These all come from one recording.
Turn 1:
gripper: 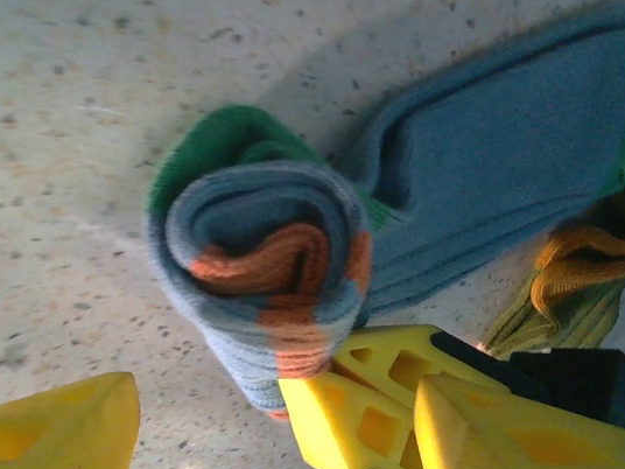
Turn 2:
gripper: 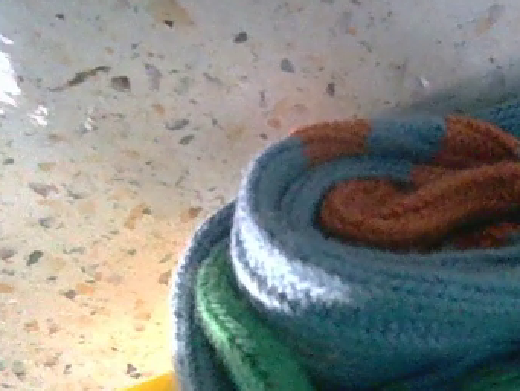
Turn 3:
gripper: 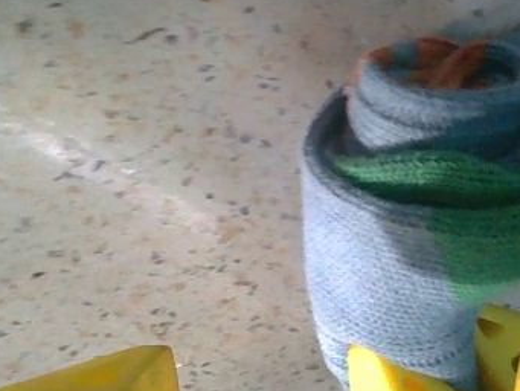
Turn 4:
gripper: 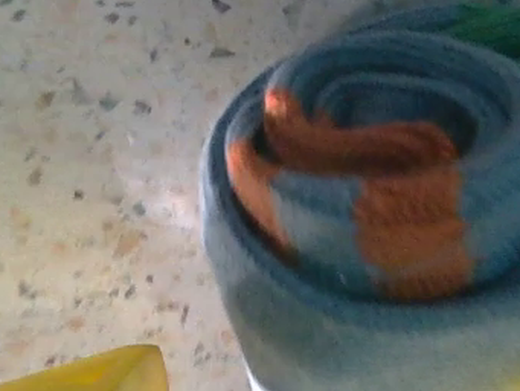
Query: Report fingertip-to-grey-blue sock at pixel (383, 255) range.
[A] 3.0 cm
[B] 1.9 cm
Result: [A] 3.0 cm
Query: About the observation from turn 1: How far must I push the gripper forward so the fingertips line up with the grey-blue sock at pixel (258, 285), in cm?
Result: 1.8 cm
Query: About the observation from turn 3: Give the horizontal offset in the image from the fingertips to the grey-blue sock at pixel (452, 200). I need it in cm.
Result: right: 1.9 cm
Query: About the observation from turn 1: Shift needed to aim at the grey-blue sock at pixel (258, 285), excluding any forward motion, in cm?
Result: left: 0.4 cm, up: 1.6 cm
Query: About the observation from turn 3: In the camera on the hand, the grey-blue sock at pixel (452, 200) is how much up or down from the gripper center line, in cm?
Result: up: 1.9 cm
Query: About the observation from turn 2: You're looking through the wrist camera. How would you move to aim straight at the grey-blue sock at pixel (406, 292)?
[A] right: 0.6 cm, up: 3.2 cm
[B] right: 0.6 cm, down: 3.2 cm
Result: [A] right: 0.6 cm, up: 3.2 cm
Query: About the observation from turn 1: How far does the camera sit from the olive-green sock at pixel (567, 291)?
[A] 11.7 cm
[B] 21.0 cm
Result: [B] 21.0 cm
